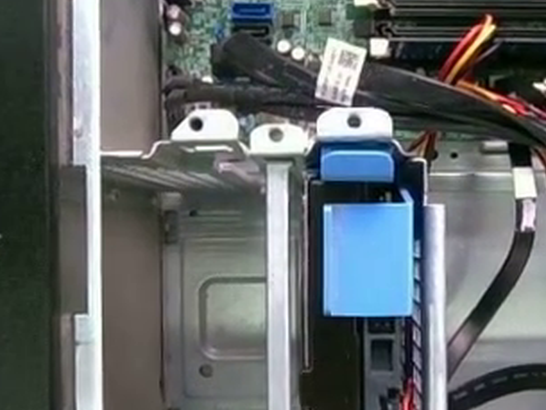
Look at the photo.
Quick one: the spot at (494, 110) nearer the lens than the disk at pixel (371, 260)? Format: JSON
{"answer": false}
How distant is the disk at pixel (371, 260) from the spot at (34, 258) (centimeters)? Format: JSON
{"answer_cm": 7.2}
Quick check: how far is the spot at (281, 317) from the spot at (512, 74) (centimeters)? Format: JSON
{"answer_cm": 17.8}
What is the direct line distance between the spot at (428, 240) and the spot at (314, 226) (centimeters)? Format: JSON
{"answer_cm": 2.9}
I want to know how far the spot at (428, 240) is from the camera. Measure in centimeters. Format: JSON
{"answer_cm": 17.2}
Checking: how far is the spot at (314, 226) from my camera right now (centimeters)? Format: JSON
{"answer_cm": 16.6}
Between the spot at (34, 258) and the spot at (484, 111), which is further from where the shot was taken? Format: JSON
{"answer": "spot at (484, 111)"}
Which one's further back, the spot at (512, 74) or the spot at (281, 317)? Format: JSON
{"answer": "spot at (512, 74)"}
